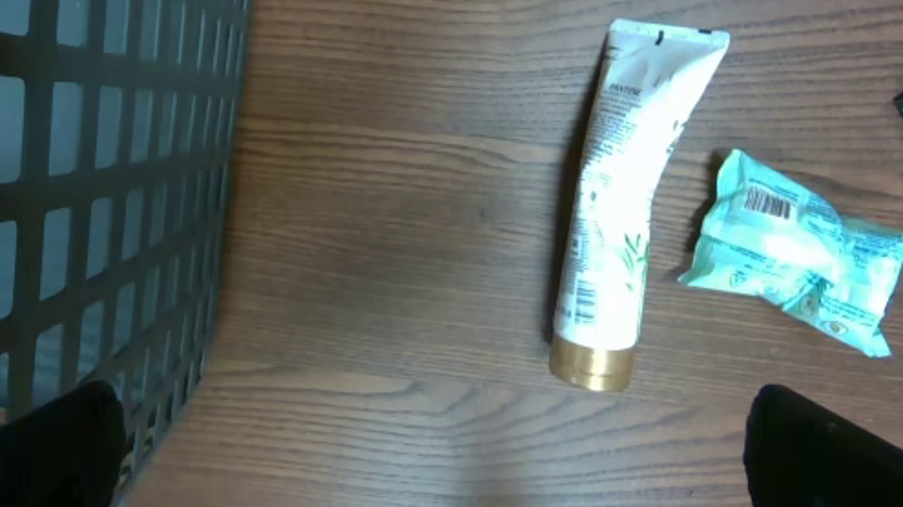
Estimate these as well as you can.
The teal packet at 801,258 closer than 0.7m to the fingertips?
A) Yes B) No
A

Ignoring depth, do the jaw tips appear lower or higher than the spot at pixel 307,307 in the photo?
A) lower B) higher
A

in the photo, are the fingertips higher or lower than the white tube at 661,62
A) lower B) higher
A

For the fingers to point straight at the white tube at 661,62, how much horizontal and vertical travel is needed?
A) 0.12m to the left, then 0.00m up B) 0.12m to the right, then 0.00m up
B

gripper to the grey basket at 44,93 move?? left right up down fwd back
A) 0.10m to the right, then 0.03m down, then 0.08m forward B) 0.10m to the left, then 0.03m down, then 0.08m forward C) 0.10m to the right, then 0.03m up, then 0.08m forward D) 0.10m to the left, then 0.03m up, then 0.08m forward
D

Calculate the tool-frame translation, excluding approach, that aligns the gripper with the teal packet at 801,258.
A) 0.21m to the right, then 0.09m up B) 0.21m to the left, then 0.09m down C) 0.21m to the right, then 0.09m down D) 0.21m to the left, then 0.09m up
C

